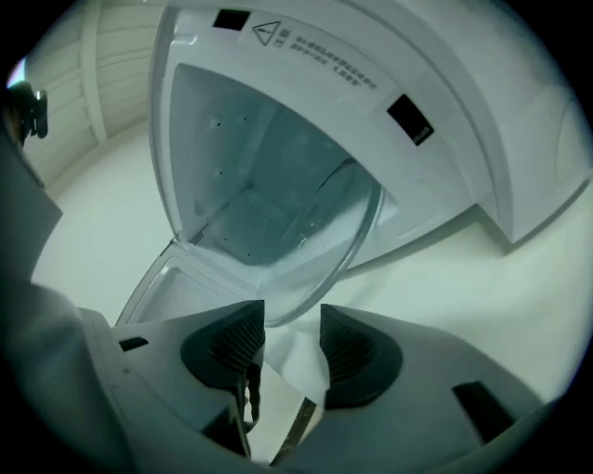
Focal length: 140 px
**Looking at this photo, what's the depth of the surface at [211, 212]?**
Its depth is about 297 millimeters.

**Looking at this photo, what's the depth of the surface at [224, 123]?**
Its depth is about 166 millimeters.

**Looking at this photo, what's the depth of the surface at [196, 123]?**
Its depth is about 106 millimeters.

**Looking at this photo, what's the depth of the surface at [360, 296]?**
Its depth is about 134 millimeters.

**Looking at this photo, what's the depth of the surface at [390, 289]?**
Its depth is about 109 millimeters.

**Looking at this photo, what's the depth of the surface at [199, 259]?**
Its depth is about 254 millimeters.

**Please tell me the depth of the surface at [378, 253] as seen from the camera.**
108 millimeters.

